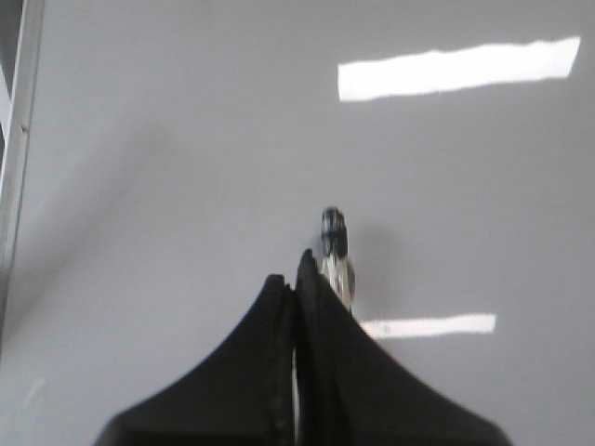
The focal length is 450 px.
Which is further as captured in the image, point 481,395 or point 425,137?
point 425,137

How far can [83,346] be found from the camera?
384 millimetres

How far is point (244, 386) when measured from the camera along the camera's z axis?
68 millimetres

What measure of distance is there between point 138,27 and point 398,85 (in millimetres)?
279

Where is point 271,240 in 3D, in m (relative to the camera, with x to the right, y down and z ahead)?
(-0.024, 0.034, 0.410)

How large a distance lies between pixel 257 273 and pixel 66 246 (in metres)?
0.17

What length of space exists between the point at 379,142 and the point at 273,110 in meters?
0.11

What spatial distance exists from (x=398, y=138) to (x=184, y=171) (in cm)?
20.7

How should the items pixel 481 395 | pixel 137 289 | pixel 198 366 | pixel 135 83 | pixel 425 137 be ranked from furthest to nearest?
pixel 135 83 → pixel 425 137 → pixel 137 289 → pixel 481 395 → pixel 198 366

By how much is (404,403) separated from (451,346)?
339 millimetres

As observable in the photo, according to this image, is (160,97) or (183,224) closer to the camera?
(183,224)

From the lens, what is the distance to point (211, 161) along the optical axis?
0.44 metres

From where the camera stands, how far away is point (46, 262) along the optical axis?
0.41 m

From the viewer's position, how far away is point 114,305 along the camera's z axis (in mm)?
395

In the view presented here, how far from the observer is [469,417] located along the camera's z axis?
6.2cm

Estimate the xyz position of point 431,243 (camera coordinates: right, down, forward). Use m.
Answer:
(0.118, 0.037, 0.402)

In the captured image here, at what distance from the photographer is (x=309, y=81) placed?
0.46 metres

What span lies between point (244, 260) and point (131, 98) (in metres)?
0.21

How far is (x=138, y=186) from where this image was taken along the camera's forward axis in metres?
0.43

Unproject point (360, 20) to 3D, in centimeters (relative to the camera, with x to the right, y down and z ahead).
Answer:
(6.5, -19.0, 48.0)

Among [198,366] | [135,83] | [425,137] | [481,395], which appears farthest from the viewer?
[135,83]

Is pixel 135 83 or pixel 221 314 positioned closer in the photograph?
pixel 221 314

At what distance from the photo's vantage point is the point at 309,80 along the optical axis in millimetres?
461
